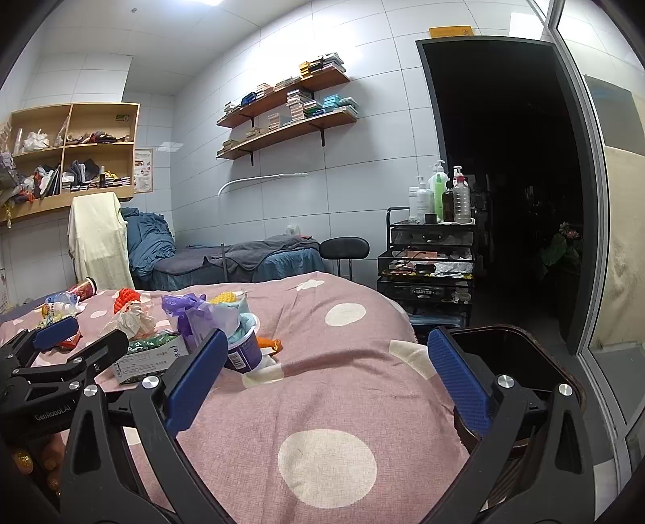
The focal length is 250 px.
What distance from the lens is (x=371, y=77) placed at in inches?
48.75

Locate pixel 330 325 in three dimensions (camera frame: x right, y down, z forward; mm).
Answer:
(5, 102, 381)

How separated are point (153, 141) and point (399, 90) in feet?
9.81

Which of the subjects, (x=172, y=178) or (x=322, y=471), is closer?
(x=322, y=471)

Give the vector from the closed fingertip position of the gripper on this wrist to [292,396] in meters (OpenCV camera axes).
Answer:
(-0.033, 0.087, 0.071)

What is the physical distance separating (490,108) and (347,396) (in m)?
1.91

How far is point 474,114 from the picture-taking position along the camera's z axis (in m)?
1.22

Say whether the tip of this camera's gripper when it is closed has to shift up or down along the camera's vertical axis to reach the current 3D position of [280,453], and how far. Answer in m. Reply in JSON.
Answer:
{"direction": "down", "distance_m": 0.099}

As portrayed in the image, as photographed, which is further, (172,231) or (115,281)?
(172,231)

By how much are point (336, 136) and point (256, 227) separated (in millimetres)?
962

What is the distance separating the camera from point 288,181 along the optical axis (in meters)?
1.71

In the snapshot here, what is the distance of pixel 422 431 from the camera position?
155 mm

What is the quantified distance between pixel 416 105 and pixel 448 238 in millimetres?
890

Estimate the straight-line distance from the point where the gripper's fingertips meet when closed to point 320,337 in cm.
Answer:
25.0

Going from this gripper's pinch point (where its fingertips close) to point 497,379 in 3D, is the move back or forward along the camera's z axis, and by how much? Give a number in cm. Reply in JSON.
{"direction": "back", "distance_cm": 6.7}

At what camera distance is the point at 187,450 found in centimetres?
12.5

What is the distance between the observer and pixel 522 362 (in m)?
0.33

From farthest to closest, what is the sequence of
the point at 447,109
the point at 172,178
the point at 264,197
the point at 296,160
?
1. the point at 172,178
2. the point at 264,197
3. the point at 296,160
4. the point at 447,109

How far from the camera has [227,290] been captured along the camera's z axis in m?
0.64

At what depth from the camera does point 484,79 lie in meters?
1.03

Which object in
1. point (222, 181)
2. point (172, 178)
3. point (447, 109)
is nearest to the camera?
point (447, 109)

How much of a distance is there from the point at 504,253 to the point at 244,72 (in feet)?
11.55

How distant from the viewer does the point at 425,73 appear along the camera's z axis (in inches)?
42.25

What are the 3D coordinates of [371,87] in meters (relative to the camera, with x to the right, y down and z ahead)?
(0.272, -1.080, 1.260)

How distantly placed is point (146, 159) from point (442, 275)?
133.15 inches

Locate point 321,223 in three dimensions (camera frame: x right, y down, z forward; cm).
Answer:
(-4.2, -25.0, 164.2)
